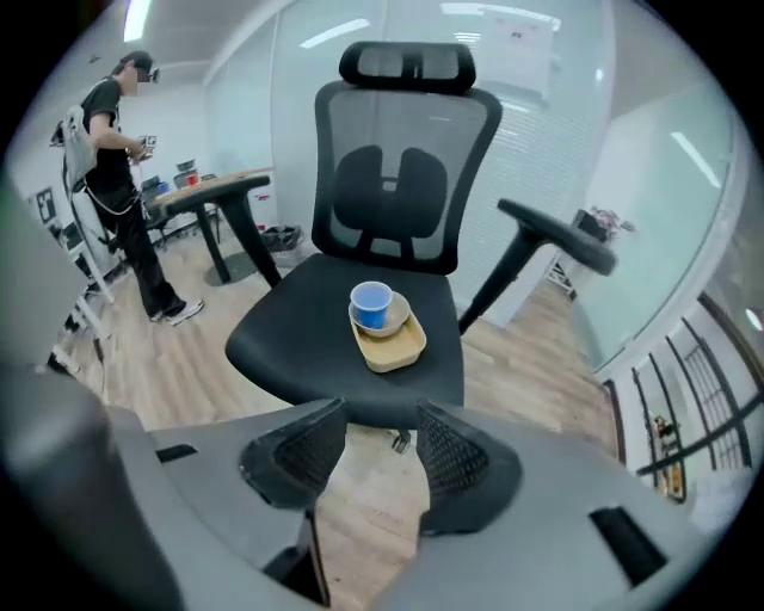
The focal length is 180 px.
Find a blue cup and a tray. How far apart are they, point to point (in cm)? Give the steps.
Blue cup: pixel (370, 297), depth ≈ 32.2 cm
Tray: pixel (390, 353), depth ≈ 30.8 cm
Offset in the image plane ≈ 10.5 cm
Depth offset = 32.2 - 30.8 = 1.4 cm
Straight-line distance = √(offset in the image plane² + depth offset²) = √(10.5² + 1.4²) = 10.6 cm
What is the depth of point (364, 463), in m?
0.498
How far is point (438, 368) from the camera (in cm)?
30.6
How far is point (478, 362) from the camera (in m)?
0.829
